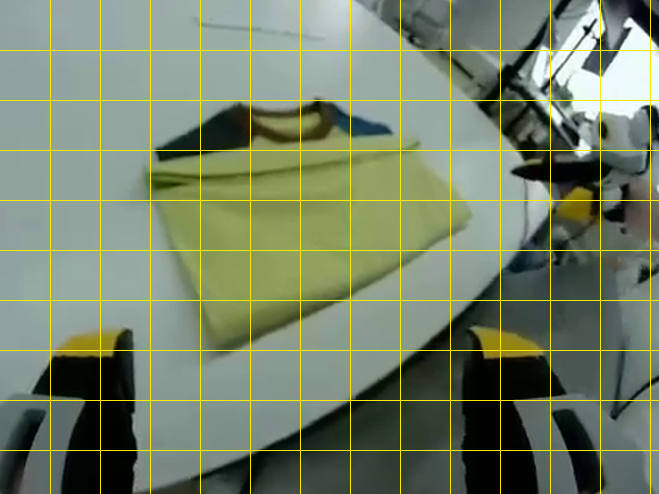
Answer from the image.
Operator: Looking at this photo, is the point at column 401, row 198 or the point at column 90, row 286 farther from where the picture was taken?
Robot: The point at column 401, row 198
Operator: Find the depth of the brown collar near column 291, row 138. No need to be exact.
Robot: 34 cm
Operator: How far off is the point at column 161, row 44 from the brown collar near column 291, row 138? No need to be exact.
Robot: 26 cm
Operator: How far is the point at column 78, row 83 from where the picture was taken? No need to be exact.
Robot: 24 cm
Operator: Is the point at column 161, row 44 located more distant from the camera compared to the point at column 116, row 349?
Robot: Yes
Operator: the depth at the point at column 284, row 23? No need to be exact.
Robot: 54 cm
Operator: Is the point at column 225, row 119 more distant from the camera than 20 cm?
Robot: Yes
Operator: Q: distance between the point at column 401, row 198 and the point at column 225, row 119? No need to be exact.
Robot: 22 cm
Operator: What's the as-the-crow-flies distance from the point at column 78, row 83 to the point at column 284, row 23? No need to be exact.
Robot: 46 cm
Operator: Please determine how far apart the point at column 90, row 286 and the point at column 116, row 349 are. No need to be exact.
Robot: 14 cm
